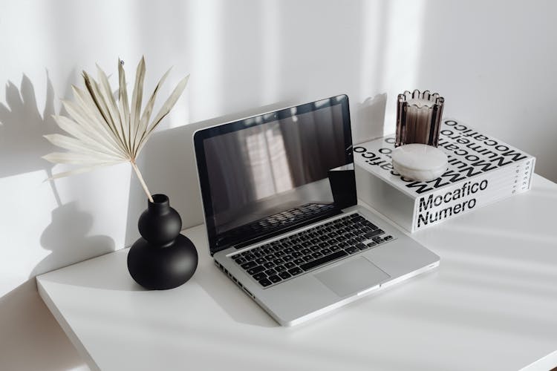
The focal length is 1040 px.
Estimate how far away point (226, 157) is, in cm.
167.6
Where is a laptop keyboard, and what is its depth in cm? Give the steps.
Pixel: (310, 249)
Edge pixels: (243, 268), (382, 230)
Size in the image = sqrt((382 - 243)^2 + (268 - 230)^2) = 144 px
Physical size ≈ 23.8 cm
Depth = focal length * physical size / size in the image = 1040 * 23.8 / 144 = 171.9 cm
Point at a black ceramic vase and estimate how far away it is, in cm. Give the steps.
Pixel: (161, 248)
Edge pixels: (159, 194), (163, 289)
Size in the image = sqrt((163 - 159)^2 + (289 - 194)^2) = 95 px
Physical size ≈ 14.8 cm
Depth = focal length * physical size / size in the image = 1040 * 14.8 / 95 = 162.0 cm
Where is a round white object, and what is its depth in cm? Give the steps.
Pixel: (419, 162)
Edge pixels: (392, 158), (447, 165)
Size in the image = sqrt((447 - 392)^2 + (165 - 158)^2) = 55 px
Physical size ≈ 9.6 cm
Depth = focal length * physical size / size in the image = 1040 * 9.6 / 55 = 181.5 cm
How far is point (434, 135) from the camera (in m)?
1.893
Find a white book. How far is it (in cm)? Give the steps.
Pixel: (448, 191)
Edge pixels: (358, 188), (533, 165)
Size in the image = sqrt((533 - 358)^2 + (188 - 165)^2) = 177 px
Physical size ≈ 31.4 cm
Depth = focal length * physical size / size in the image = 1040 * 31.4 / 177 = 184.5 cm
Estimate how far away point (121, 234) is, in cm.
173.6
